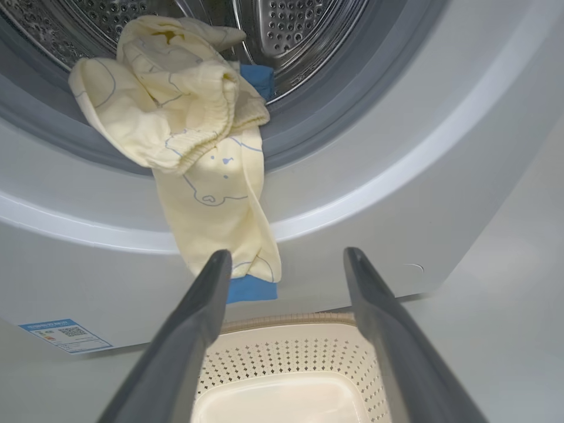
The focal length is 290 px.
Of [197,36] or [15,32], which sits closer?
[15,32]

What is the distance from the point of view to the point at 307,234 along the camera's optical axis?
25.0 cm

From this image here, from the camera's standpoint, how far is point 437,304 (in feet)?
1.443

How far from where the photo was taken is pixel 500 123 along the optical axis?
20.2 cm

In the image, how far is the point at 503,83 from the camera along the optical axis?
18.5 centimetres

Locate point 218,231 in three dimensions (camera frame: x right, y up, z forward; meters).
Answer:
(-0.050, -0.016, 0.227)

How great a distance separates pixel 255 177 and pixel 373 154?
92 millimetres

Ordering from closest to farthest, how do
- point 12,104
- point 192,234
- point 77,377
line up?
1. point 12,104
2. point 192,234
3. point 77,377

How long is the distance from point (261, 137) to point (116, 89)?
0.330 feet

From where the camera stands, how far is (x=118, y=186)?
0.206m

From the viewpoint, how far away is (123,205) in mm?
219

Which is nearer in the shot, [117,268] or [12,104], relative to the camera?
[12,104]

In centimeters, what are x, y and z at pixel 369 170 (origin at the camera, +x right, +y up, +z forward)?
(6.8, 3.2, 22.9)

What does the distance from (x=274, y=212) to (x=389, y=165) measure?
0.100 metres

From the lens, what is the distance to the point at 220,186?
0.667ft

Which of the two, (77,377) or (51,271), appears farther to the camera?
(77,377)

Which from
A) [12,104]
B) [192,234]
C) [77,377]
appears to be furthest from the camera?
[77,377]

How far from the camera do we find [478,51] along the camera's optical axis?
7.02 inches

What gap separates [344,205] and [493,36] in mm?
144

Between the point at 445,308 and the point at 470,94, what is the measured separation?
35.7 cm

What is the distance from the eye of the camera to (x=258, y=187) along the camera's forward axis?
20.6 cm

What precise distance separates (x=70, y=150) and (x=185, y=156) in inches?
2.90

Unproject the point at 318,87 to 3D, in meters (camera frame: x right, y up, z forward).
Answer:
(0.027, 0.092, 0.219)
